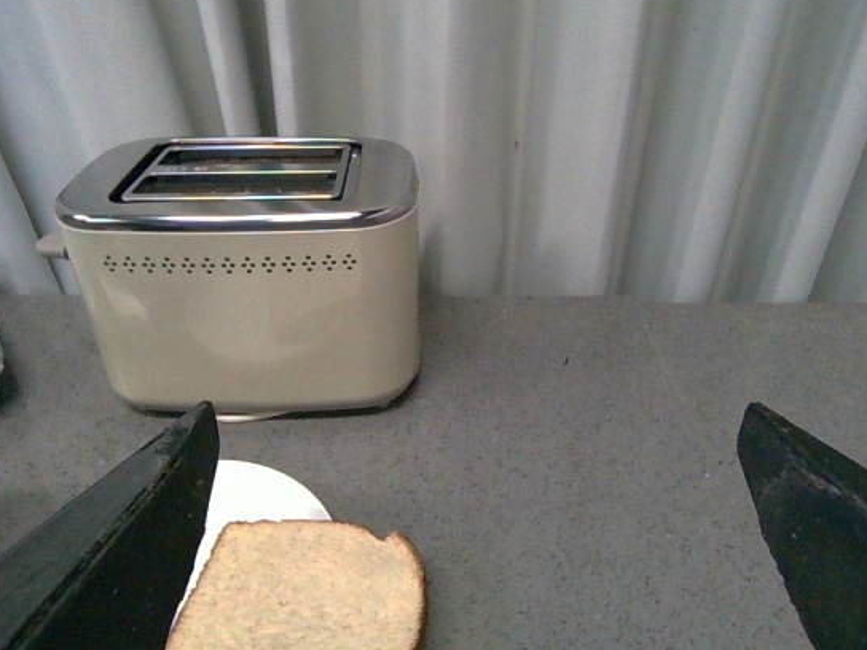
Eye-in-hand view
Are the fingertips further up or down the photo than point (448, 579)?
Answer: In the photo, the fingertips appear further up.
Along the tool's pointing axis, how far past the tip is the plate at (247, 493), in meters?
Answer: 0.225 meters.
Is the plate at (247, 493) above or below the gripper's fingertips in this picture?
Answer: The plate at (247, 493) appears below the gripper's fingertips in the picture.
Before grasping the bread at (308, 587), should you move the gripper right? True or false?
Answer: False.
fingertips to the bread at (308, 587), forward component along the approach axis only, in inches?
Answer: Around 5.6 inches forward.
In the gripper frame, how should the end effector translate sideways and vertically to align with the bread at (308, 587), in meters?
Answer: You'd move 0.067 meters left and 0.255 meters down.
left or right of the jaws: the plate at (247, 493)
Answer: Left, I think.
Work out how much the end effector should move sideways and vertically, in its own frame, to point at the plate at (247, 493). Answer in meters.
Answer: It's 0.122 meters left and 0.275 meters down in the gripper's frame.
